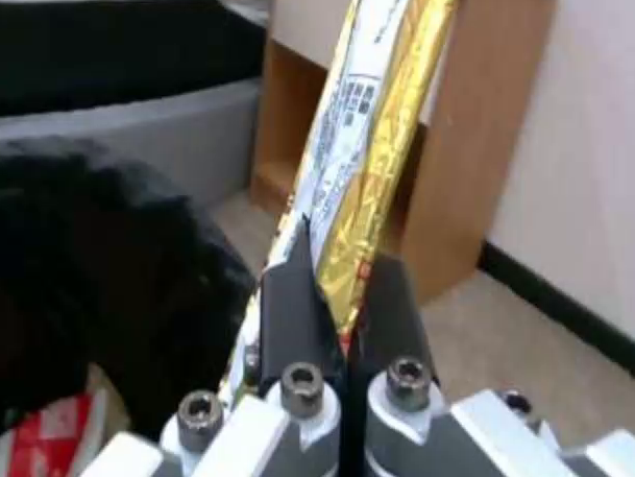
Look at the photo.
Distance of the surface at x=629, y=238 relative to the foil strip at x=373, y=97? 98.9 cm
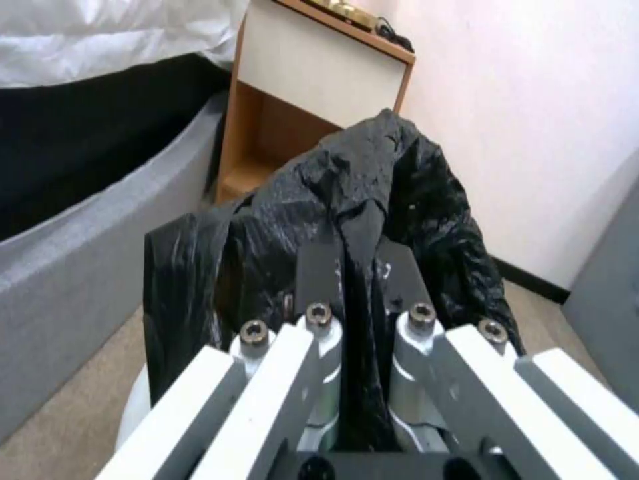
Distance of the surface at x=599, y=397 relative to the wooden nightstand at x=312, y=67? 76.0 cm
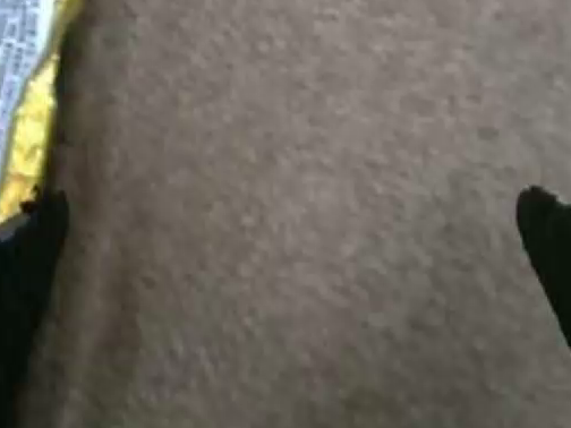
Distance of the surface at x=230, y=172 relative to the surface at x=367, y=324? 4.8 cm
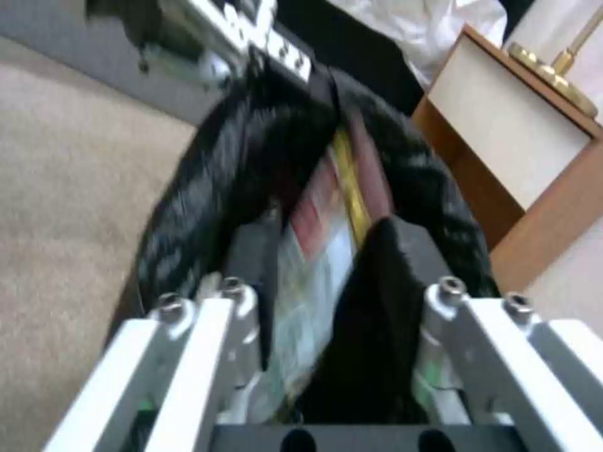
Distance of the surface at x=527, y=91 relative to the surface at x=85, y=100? 94.4 cm
